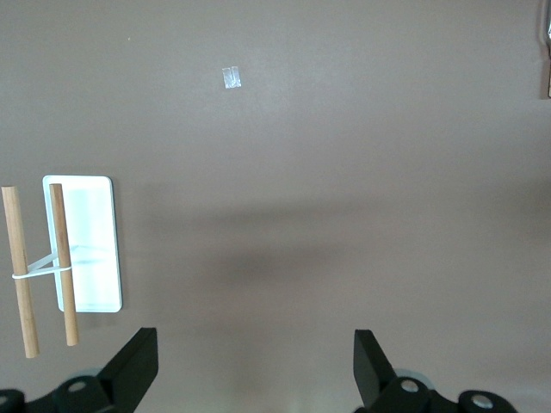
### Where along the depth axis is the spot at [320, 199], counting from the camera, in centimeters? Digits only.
56.9

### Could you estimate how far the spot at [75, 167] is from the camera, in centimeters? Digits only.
54.3

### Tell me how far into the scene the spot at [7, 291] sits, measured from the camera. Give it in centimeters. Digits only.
58.0

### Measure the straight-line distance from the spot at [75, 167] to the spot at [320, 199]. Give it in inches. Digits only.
16.1

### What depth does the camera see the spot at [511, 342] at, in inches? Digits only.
25.2

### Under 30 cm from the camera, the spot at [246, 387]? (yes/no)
no

